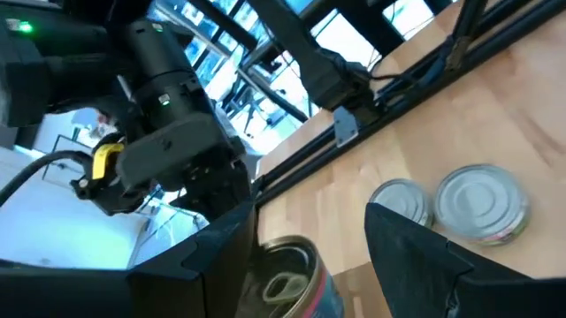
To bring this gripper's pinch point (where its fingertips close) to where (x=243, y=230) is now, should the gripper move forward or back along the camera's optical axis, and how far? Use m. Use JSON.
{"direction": "back", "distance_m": 0.031}

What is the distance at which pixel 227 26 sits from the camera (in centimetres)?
83.7

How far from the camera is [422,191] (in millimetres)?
362

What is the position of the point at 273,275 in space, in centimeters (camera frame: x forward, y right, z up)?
(18.0, -0.7, -7.2)

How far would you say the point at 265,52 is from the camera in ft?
2.772

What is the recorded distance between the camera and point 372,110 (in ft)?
1.597

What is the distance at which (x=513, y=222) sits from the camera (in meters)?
0.281

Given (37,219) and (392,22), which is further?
(37,219)

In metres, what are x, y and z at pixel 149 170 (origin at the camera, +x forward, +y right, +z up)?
(0.142, -0.068, -0.004)

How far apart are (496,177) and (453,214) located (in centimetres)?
5.9

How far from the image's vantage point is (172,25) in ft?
0.773

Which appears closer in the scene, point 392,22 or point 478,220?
point 478,220

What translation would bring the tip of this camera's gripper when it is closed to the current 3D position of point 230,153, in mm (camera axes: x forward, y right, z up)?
(94, -49, 25)

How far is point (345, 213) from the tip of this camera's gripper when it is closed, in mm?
394

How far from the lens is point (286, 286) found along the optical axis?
6.59 inches

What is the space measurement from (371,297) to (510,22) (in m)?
0.418

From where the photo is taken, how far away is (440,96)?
0.437 metres

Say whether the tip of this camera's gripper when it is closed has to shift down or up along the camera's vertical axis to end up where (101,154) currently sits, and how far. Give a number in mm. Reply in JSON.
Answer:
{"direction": "up", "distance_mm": 24}

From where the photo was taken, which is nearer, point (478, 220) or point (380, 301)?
point (380, 301)

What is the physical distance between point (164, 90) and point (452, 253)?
0.202 m

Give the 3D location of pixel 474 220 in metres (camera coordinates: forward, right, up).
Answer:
(0.301, 0.201, -0.063)

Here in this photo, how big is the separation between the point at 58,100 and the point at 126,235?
4.702 meters

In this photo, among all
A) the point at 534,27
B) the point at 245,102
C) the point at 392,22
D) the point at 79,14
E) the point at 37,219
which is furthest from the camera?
the point at 37,219

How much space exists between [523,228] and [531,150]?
0.089 m

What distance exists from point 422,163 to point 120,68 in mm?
386

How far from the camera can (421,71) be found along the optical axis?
46.9cm

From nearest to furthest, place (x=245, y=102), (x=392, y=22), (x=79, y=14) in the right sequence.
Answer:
(x=79, y=14)
(x=392, y=22)
(x=245, y=102)
